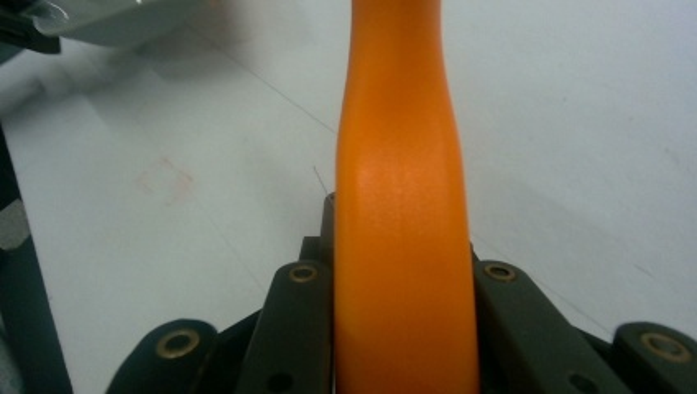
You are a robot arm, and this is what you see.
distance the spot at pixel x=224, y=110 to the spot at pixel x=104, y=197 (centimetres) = 10.6
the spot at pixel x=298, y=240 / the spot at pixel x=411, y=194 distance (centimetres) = 13.3
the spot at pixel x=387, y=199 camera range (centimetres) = 6.9
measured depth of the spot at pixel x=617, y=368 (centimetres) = 6.1
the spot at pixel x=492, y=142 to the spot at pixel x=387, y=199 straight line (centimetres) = 14.1
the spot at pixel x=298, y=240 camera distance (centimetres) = 19.3
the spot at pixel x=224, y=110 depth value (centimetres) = 26.4
